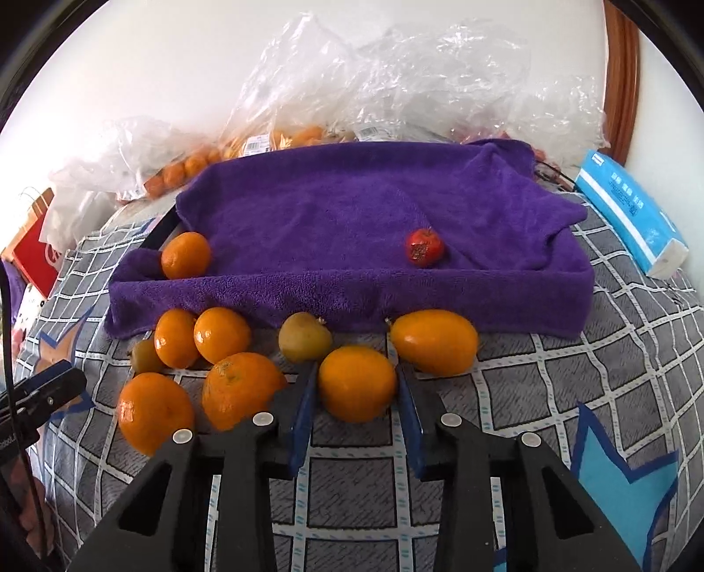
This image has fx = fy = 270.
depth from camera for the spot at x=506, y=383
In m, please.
0.116 m

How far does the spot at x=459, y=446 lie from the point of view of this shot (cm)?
6.3 cm

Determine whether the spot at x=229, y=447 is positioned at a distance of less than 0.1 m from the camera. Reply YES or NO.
YES

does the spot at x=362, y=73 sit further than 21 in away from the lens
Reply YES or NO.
NO

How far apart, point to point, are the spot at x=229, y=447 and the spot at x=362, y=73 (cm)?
39.4 cm

